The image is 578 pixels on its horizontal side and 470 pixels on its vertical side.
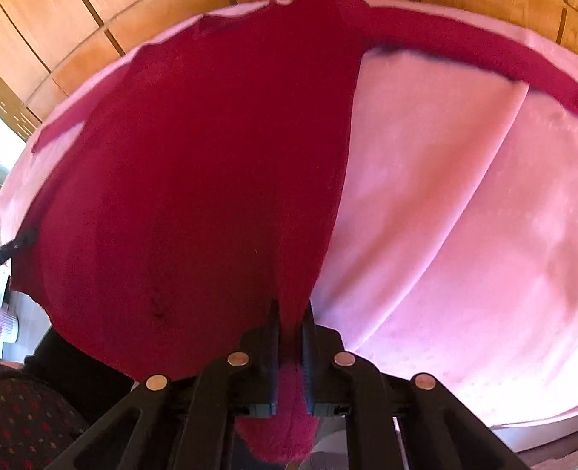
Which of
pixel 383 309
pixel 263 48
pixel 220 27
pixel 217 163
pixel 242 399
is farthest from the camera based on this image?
pixel 220 27

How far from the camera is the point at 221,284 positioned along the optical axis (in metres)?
0.14

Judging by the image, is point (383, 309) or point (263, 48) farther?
point (263, 48)

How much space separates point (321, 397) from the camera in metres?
0.07

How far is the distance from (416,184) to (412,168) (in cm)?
1.1

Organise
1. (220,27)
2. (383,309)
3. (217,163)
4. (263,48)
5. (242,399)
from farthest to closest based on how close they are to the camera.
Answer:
(220,27) → (263,48) → (217,163) → (383,309) → (242,399)

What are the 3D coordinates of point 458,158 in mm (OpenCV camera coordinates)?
(108, -49, 136)

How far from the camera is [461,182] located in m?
0.13

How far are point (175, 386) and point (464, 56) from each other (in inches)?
12.59

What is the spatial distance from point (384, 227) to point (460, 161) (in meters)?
0.07

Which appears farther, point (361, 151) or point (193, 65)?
point (193, 65)

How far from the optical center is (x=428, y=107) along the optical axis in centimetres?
15.3

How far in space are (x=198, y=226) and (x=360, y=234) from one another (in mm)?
97

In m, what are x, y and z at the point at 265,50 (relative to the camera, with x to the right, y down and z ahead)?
(-0.023, -0.189, 0.221)

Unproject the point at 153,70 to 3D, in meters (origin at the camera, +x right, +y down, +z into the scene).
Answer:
(-0.201, -0.249, 0.298)

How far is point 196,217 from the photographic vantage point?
0.527ft

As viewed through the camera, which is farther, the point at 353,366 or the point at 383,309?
the point at 383,309

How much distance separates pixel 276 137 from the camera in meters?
0.17

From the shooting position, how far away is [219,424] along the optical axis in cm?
5.0

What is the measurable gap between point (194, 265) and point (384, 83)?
0.19 m

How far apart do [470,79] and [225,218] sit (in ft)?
0.78

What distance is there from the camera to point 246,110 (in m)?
0.18

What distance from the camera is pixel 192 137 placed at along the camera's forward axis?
7.45 inches
